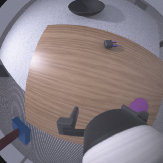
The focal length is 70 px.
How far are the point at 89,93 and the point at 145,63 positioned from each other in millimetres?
224

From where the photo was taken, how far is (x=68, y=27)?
201mm

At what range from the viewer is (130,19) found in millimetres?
178

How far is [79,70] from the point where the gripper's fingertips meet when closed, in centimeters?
11.8

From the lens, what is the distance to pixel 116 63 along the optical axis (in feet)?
0.611

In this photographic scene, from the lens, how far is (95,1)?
0.156 meters

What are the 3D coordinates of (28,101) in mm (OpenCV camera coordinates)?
(-203, 73, 215)

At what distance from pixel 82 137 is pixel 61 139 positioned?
1.157 m

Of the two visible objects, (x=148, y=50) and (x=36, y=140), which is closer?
(x=148, y=50)

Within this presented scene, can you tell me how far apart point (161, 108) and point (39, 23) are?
217.4 centimetres

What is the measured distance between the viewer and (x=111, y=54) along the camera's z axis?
0.188m

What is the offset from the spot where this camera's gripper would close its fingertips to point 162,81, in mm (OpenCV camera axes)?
(307, -62, 17)

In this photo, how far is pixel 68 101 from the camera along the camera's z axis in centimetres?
19.9

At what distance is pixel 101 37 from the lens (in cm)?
19.0

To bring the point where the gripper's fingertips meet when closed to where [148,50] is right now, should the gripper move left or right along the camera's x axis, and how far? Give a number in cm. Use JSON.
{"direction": "right", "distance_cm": 21.5}

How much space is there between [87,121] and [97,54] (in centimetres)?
20.1

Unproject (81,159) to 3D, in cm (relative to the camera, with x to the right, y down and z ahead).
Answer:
(-6.0, 170.0, 89.8)

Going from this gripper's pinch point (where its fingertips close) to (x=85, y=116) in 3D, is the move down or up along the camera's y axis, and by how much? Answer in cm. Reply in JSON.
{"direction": "down", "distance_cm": 4.0}

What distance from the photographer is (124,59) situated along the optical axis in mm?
184

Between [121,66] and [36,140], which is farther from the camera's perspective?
[36,140]

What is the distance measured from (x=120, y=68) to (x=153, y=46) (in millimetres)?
233

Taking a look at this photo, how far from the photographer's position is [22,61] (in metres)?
0.221

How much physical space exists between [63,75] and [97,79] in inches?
3.85

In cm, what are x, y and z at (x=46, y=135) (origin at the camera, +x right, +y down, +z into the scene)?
(-67.8, 99.8, 95.6)
